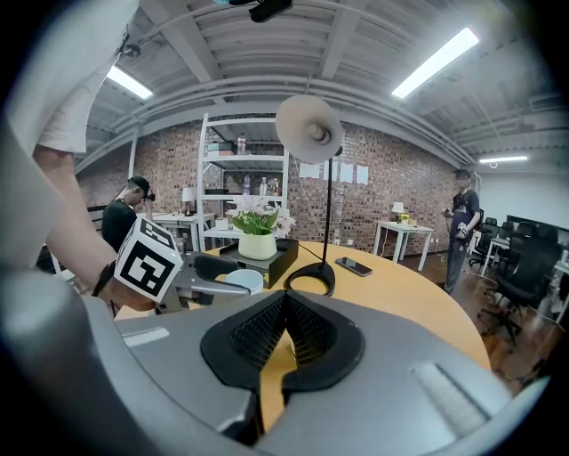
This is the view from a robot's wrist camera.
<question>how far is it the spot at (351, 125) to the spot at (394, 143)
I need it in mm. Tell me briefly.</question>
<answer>The distance from the spot at (351, 125) to the spot at (394, 143) is 889 mm.</answer>
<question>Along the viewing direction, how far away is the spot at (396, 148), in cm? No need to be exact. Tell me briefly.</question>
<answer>The camera sees the spot at (396, 148) at a depth of 179 cm.</answer>
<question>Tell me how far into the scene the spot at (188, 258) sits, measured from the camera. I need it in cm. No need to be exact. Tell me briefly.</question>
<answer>The spot at (188, 258) sits 19 cm from the camera.</answer>
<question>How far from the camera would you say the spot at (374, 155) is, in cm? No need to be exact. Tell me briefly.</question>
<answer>The depth of the spot at (374, 155) is 182 cm.</answer>
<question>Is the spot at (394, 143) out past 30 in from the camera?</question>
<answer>yes</answer>
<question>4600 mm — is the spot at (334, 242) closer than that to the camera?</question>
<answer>yes</answer>
